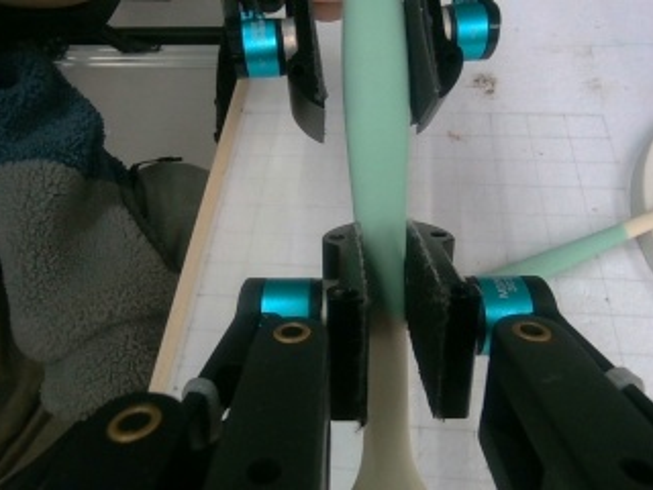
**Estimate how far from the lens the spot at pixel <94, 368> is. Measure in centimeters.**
24.4cm

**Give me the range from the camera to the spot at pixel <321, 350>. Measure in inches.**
2.6in

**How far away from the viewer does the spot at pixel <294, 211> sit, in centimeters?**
26.6cm

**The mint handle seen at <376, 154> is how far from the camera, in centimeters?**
9.6cm

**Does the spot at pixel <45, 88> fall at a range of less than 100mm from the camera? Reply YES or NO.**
NO

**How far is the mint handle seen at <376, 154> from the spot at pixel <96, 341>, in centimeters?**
21.8cm

